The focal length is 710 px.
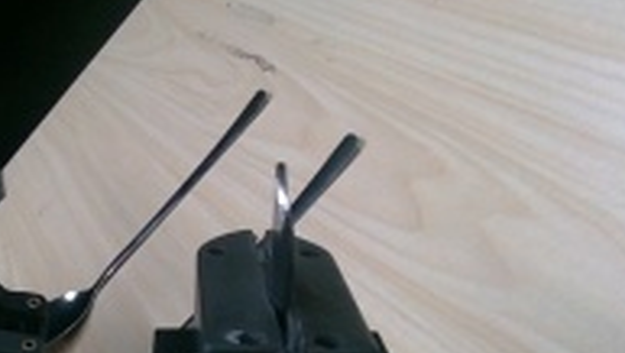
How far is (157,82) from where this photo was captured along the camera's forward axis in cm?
43.3

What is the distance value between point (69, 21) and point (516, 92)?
33.52 inches

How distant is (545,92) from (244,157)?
0.448ft

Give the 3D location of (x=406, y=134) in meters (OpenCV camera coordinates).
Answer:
(0.035, -0.016, 0.287)

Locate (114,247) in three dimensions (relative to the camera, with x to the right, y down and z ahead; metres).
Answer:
(-0.104, 0.037, 0.359)

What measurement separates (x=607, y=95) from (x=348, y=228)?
0.314 ft

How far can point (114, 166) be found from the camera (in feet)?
1.33

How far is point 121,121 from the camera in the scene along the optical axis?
43.3 centimetres

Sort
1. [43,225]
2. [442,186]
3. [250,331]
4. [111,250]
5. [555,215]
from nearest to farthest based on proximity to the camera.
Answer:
[250,331] < [555,215] < [442,186] < [111,250] < [43,225]

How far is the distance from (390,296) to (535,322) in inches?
1.96

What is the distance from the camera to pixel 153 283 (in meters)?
0.32

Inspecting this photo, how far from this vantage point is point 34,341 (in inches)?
9.29

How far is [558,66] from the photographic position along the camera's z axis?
265mm

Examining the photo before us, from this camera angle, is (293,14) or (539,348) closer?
(539,348)

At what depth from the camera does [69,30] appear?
988 millimetres

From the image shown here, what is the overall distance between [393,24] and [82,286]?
0.20 meters

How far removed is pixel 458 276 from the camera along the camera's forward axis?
9.32 inches

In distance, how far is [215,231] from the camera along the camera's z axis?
1.048ft

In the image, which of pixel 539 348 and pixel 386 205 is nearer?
pixel 539 348

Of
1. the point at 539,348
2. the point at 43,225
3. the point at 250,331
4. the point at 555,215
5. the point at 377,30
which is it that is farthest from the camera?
the point at 43,225

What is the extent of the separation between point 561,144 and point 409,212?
0.05 m

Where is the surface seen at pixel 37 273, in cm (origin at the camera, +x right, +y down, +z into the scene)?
(-16.1, 5.6, 39.0)

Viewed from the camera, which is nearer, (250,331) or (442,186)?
(250,331)
